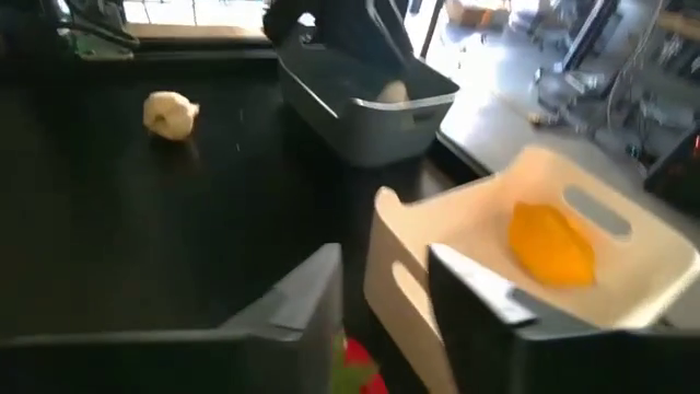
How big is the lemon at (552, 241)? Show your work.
Actual span: about 6.3 cm
Edge pixels: (552, 206), (552, 286)
Span in pixels = 286 - 206 = 80 px
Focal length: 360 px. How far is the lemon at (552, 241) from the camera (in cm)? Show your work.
Depth = focal length * actual span / span in pixels = 360 * 6.3 / 80 = 28.4 cm
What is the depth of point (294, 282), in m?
0.077
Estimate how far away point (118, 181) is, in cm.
28.8
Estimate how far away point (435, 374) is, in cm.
19.5
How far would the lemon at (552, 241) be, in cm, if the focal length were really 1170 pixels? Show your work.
Depth = focal length * actual span / span in pixels = 1170 * 6.3 / 80 = 92.1 cm
